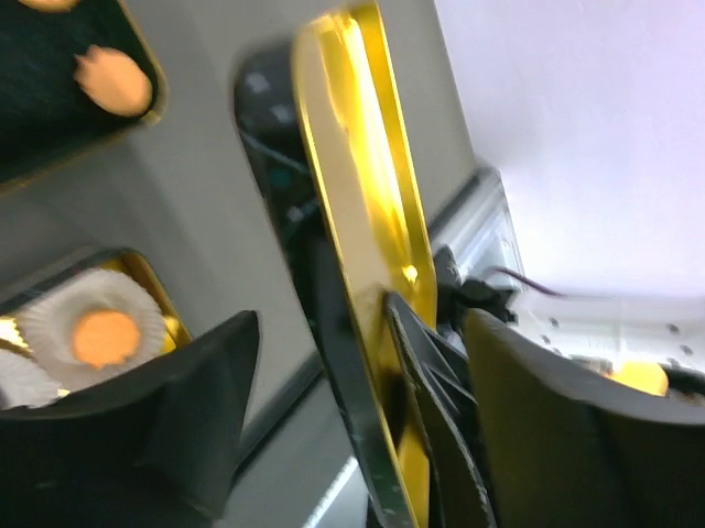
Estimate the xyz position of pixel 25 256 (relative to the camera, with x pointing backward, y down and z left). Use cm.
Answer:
(-27.4, -0.5, 21.4)

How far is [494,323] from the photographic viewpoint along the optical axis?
128 mm

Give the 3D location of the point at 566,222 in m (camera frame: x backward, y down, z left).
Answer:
(-0.732, -0.072, -0.357)

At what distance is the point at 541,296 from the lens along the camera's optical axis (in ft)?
1.604

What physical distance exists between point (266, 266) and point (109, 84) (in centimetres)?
19.4

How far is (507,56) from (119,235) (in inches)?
22.55

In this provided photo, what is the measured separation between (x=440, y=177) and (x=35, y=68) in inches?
19.20

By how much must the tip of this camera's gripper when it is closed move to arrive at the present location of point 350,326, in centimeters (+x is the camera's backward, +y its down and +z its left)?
(3.7, -0.3, 0.3)

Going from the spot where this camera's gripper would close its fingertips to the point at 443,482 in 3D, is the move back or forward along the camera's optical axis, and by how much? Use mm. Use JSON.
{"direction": "forward", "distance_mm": 30}

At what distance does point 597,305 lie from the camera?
45.2 cm

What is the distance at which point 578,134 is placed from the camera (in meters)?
0.631

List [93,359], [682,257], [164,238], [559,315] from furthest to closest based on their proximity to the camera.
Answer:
[682,257], [559,315], [164,238], [93,359]

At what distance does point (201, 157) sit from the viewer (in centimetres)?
35.7

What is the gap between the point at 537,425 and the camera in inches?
3.41

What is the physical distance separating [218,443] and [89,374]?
236mm

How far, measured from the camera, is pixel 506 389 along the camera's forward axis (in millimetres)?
105

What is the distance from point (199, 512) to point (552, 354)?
8.9cm

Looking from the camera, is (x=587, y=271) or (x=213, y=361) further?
(x=587, y=271)

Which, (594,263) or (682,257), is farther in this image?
(594,263)

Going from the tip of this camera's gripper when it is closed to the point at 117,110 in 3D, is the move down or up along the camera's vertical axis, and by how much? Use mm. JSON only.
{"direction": "up", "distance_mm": 124}

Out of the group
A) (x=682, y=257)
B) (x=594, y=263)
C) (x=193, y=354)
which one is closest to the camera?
(x=193, y=354)

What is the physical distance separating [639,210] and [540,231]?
0.528 ft

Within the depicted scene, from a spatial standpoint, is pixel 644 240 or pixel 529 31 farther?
pixel 644 240

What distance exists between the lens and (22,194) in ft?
0.888

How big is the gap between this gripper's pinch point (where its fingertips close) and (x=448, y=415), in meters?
0.074

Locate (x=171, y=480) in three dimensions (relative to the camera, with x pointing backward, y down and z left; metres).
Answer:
(-0.083, 0.042, 0.036)

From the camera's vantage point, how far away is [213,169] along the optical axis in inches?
14.42
